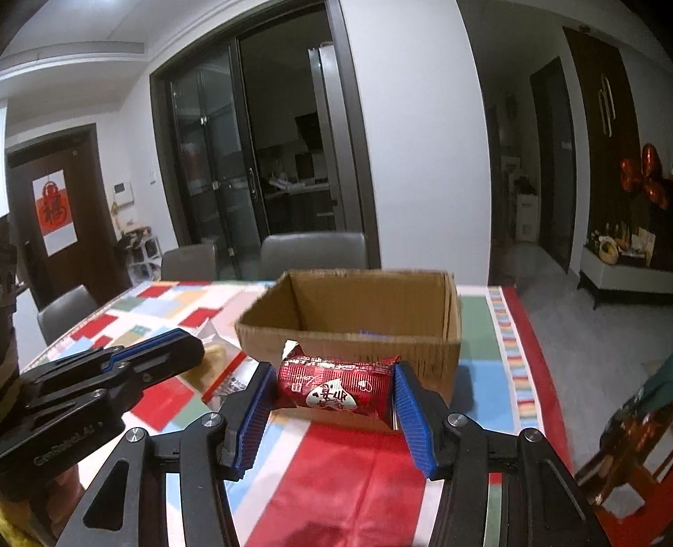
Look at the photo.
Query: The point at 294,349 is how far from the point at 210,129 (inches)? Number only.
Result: 79.1
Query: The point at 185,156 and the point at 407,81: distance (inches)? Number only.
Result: 64.9
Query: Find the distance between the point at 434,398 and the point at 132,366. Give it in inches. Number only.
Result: 5.2
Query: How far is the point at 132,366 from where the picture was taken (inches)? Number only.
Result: 3.9
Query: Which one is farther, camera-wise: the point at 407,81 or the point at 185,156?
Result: point at 185,156
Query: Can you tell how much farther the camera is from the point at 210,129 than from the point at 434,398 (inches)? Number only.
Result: 59.3
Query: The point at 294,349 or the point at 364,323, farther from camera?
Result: point at 364,323
